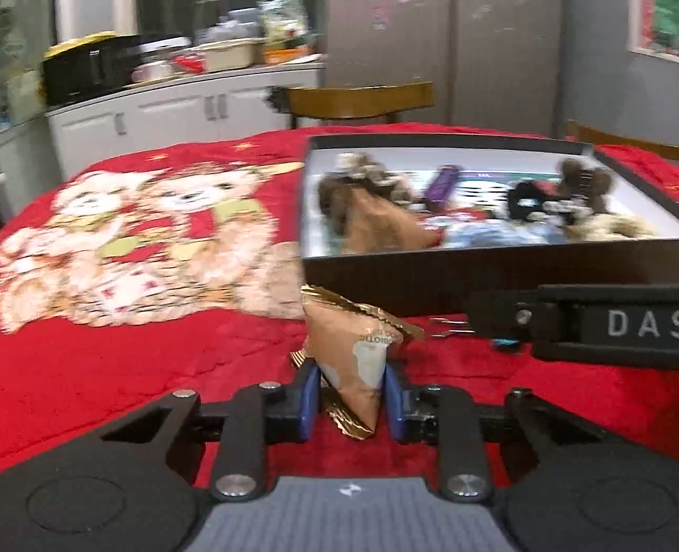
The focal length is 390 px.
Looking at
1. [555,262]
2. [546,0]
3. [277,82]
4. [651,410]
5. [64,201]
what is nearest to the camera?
[651,410]

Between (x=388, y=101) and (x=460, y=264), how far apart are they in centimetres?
95.0

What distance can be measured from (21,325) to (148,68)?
6.429ft

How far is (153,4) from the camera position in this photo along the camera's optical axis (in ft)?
5.720

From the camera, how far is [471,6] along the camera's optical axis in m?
1.129

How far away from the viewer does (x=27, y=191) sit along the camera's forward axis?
5.226ft

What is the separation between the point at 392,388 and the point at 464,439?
1.83 inches

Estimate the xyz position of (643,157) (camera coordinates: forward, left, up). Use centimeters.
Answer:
(45.3, -47.2, 18.7)

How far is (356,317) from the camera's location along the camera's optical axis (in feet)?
0.489

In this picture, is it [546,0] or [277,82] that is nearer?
[546,0]

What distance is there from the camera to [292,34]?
65.88 inches

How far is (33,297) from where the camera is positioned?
239mm

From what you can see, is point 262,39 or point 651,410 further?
point 262,39

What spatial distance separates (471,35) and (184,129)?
4.442ft

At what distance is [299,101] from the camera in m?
1.042

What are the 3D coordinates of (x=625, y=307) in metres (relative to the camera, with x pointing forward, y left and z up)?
(0.080, -0.072, -0.008)

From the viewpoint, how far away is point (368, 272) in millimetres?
196

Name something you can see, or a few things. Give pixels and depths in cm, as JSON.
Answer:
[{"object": "brown-and-gold snack packet", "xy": [355, 357], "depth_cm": 14.4}, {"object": "red-covered bench", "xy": [91, 367], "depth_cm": 18.6}, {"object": "black box", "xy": [500, 277], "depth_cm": 20.0}]
